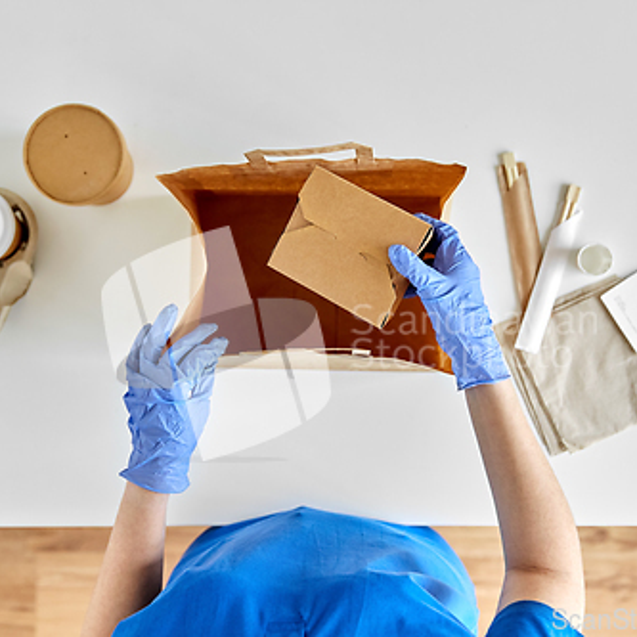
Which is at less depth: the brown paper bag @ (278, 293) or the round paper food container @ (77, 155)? The round paper food container is in front.
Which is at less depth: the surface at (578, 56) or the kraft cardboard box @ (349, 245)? The kraft cardboard box @ (349, 245) is in front.
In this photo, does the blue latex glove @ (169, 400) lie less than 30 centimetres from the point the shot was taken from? Nope
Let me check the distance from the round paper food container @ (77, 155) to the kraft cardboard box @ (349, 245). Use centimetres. About 29.9 centimetres.
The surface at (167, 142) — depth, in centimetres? 73.6 centimetres, roughly.
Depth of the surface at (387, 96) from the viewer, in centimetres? Around 73.1 centimetres.
